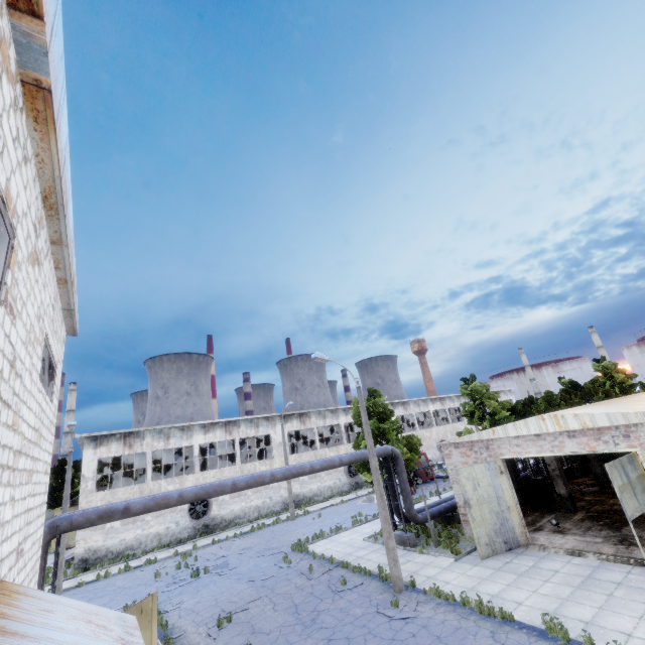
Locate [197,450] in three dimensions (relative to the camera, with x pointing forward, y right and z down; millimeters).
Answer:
(31469, -12243, 12538)

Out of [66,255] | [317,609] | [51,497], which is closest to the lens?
[66,255]

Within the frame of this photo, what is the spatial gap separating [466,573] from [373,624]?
5047 mm

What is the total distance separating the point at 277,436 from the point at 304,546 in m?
16.6

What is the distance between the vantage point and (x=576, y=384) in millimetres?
47250

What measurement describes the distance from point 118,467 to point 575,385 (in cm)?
6926

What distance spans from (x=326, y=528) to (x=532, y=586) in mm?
16080

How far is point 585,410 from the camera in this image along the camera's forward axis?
1488 cm

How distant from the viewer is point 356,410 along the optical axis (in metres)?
23.5

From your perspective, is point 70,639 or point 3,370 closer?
point 70,639

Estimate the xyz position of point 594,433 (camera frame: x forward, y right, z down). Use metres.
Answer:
(13.70, 11.54, 4.73)

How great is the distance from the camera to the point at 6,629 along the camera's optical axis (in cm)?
307

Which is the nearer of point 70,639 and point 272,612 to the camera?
point 70,639

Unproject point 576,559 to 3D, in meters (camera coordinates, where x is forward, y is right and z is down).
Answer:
(13.48, 10.63, 9.92)

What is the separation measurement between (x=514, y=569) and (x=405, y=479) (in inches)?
267

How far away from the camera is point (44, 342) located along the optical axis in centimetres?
719

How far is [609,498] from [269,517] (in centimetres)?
2745

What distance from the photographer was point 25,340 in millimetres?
5168

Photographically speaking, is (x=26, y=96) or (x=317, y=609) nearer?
(x=26, y=96)

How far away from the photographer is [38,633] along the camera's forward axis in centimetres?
321

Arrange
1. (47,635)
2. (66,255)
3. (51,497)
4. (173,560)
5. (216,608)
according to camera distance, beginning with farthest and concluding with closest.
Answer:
(51,497), (173,560), (216,608), (66,255), (47,635)

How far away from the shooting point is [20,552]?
235 inches

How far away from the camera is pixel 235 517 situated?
31125mm
